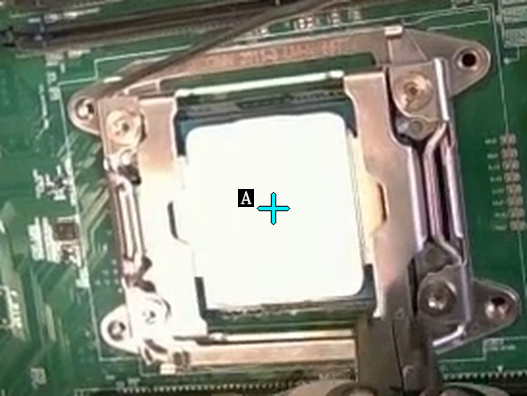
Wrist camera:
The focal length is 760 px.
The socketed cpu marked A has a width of 4.3 centimetres.
